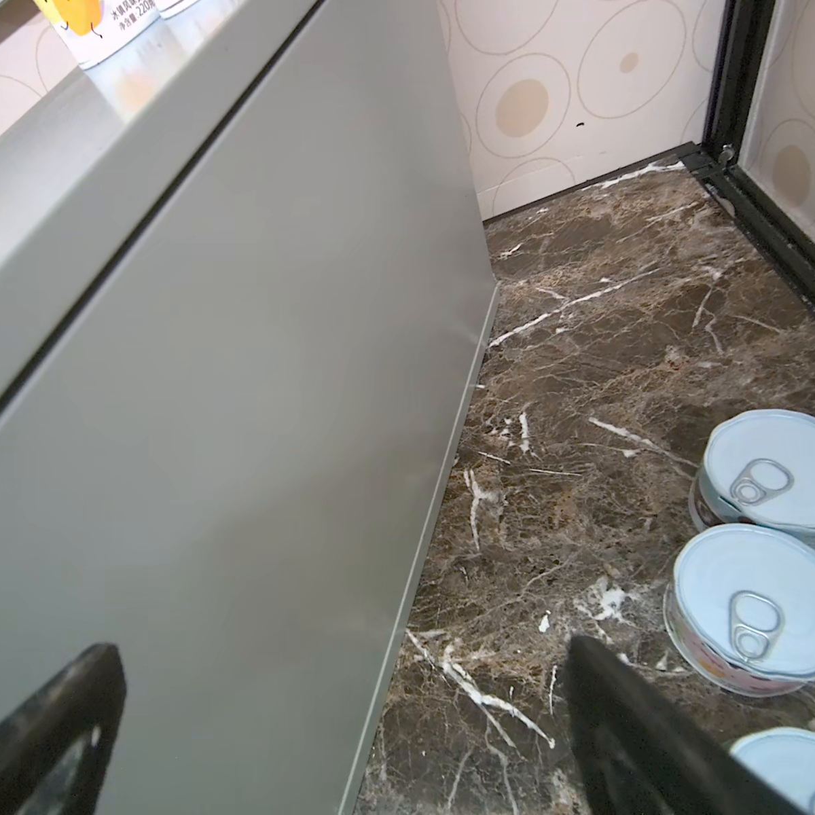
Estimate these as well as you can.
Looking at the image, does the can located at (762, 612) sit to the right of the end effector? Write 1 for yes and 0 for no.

1

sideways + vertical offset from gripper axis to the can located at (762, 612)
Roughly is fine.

22 centimetres to the right / 11 centimetres down

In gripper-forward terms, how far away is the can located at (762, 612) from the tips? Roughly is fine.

10 centimetres

